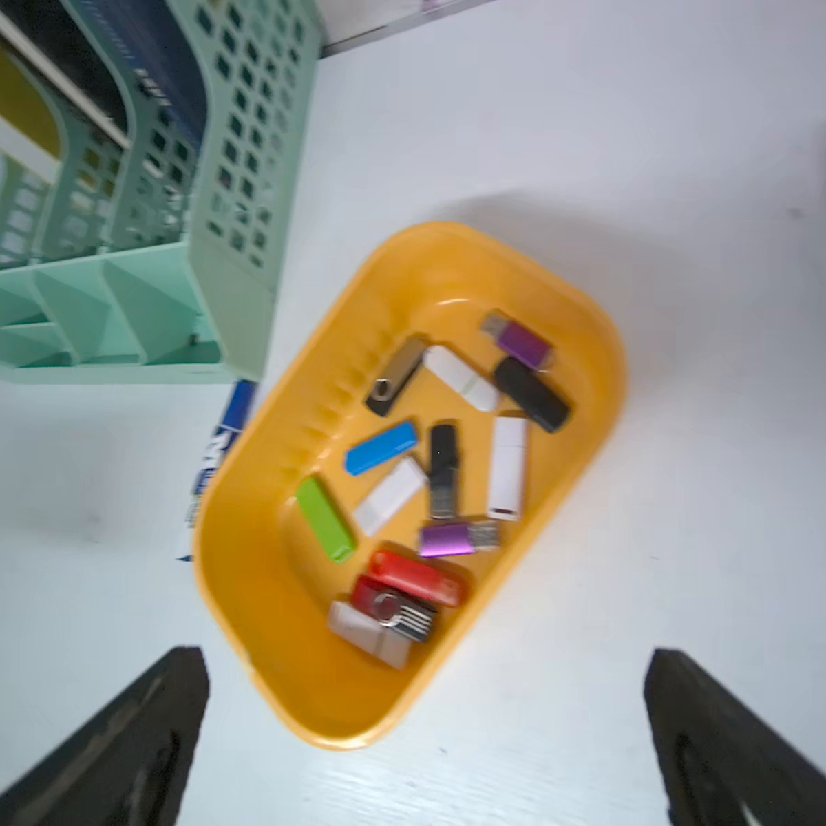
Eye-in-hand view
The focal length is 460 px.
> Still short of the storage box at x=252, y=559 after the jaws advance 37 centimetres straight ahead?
No
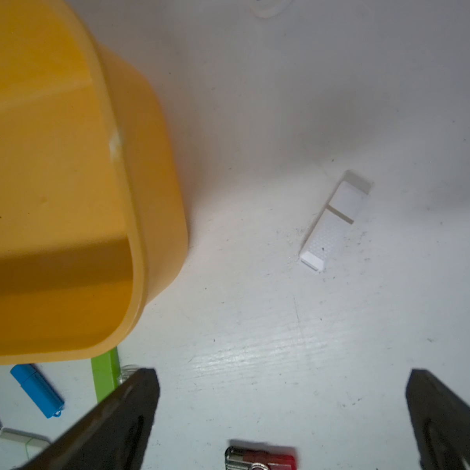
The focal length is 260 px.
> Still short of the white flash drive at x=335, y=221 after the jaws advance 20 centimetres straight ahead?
No
